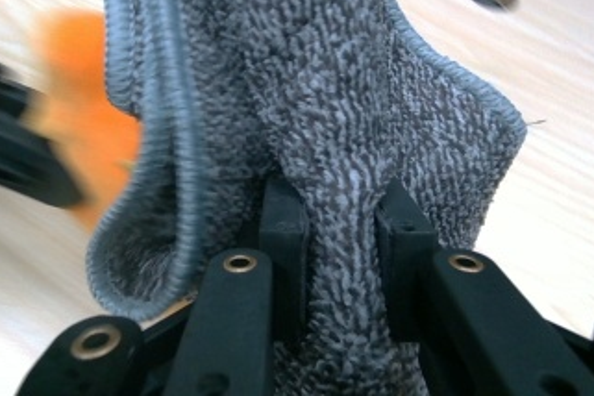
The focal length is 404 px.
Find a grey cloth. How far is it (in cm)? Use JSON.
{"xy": [328, 73], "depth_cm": 8.5}
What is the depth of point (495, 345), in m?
0.052
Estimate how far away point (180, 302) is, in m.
0.100
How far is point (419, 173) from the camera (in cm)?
9.9
